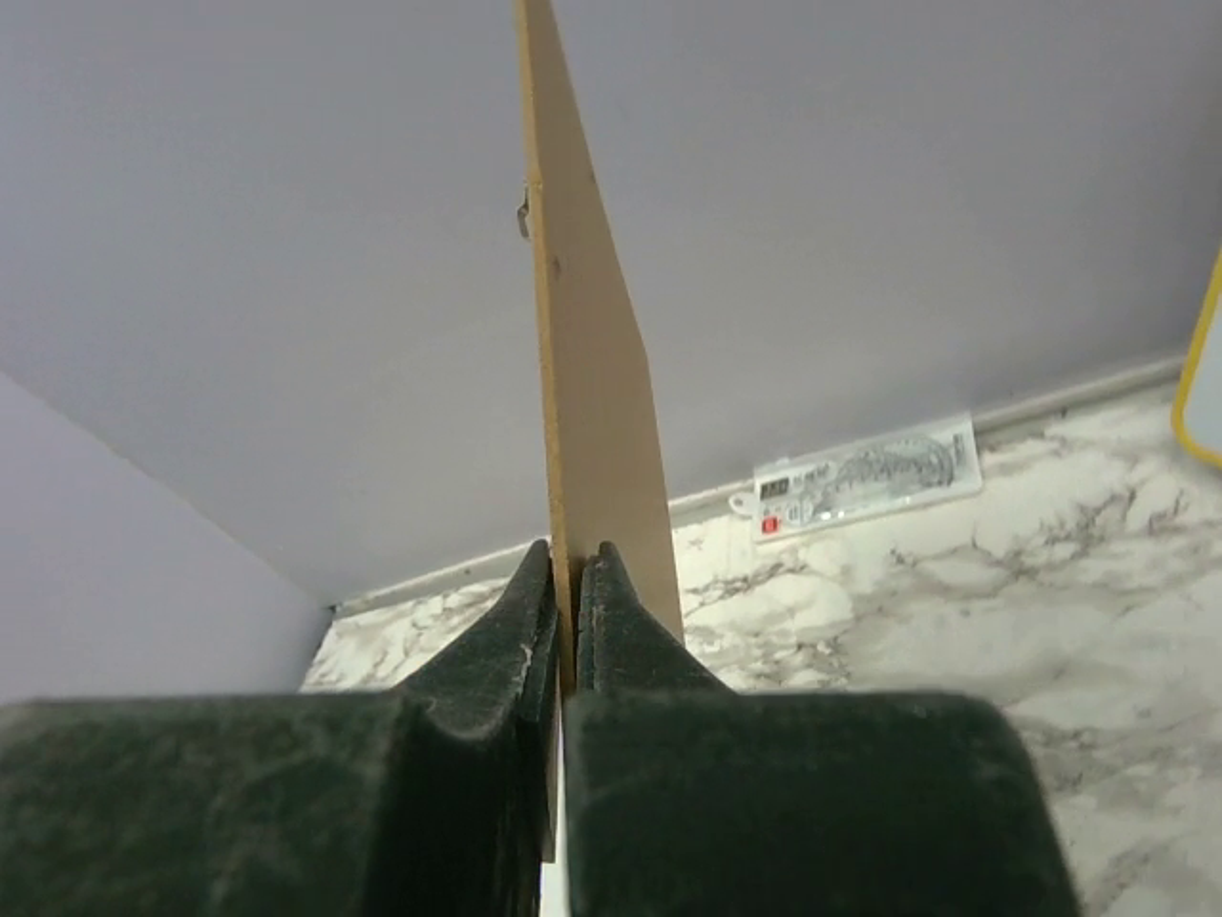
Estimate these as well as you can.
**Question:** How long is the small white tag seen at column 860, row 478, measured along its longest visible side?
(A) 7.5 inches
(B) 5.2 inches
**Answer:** A

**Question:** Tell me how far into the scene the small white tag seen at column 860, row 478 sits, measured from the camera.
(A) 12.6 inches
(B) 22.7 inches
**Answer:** B

